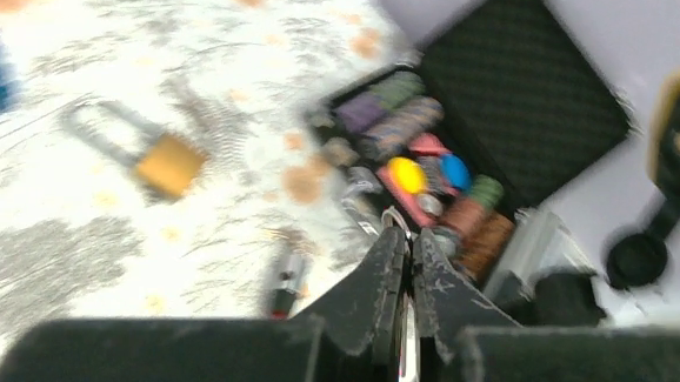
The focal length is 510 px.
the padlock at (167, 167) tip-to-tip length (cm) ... 11.6
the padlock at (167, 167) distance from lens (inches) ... 17.6
